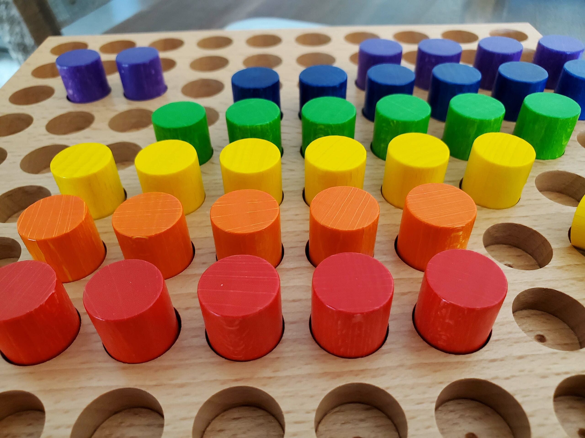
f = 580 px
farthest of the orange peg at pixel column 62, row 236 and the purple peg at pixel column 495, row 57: the purple peg
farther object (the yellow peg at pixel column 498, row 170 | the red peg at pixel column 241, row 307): the yellow peg
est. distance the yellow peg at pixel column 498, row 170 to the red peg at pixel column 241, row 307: 10 cm
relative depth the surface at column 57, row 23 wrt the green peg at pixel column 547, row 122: 12 cm
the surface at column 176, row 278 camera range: 18 cm
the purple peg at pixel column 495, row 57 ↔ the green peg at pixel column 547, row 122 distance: 6 cm
